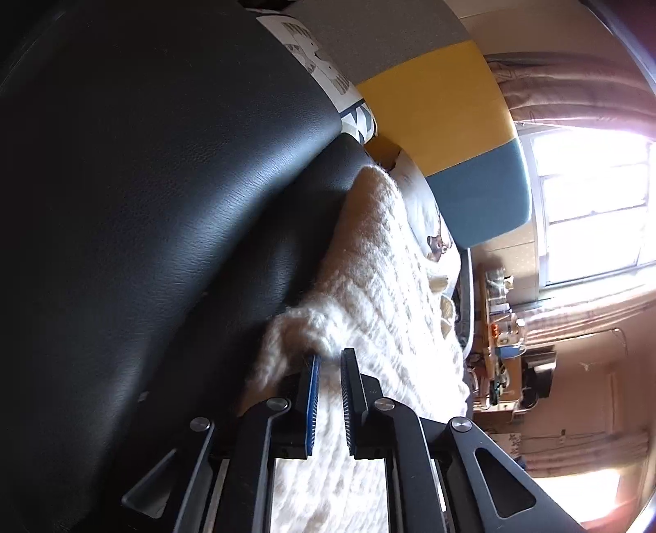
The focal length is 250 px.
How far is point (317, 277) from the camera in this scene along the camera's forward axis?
164 mm

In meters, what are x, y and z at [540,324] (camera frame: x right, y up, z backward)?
(1.427, -0.247, -1.237)

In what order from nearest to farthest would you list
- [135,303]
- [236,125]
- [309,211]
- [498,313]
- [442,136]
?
[135,303] < [236,125] < [309,211] < [442,136] < [498,313]

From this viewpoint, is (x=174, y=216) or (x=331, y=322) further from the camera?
(x=331, y=322)

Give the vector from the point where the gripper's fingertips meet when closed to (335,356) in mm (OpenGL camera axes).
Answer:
(4, -2, -1)

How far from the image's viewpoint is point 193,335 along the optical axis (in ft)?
0.34

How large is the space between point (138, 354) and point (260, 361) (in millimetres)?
59

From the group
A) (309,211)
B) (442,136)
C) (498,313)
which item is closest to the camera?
(309,211)

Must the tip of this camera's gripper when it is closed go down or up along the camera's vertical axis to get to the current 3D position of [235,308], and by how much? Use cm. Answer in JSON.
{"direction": "up", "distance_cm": 2.4}

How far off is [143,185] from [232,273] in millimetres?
68

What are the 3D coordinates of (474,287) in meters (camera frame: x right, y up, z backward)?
(0.881, 0.003, -1.338)

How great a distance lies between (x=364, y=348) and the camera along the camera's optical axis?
15.2cm

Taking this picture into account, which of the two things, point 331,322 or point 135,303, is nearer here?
point 135,303

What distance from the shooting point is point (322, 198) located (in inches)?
7.77

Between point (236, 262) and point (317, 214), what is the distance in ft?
0.27

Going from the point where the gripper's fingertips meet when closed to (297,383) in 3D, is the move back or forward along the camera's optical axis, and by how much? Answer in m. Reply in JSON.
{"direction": "back", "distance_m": 0.033}

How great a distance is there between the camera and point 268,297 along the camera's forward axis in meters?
0.14

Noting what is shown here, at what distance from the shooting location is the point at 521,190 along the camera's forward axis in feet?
2.33

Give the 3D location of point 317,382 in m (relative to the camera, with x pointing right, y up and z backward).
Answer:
(-0.004, -0.039, -0.099)

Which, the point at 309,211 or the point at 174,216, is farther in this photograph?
the point at 309,211

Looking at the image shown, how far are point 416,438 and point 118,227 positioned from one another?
13.7cm

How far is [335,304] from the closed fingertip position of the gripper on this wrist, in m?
0.03

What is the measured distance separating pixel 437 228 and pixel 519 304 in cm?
129.4

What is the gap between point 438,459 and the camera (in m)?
0.06

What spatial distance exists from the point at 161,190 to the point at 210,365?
0.09m

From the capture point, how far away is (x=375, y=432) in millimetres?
72

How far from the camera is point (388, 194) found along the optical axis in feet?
0.67
